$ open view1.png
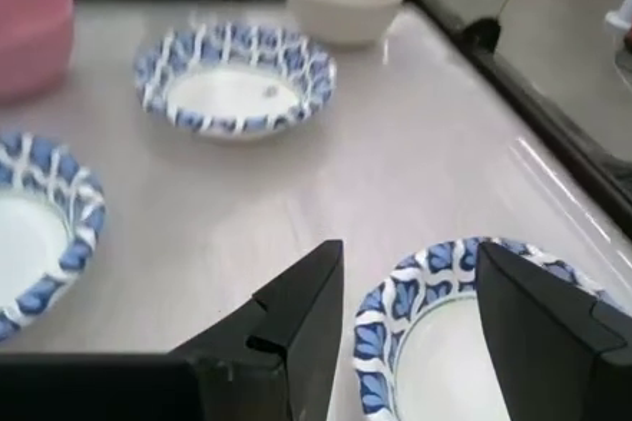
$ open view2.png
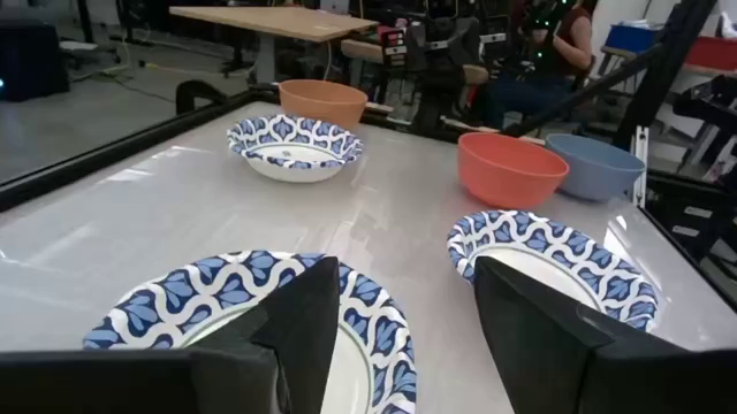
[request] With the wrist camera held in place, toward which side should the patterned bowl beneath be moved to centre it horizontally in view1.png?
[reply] left
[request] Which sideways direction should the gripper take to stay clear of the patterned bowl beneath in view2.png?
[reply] right
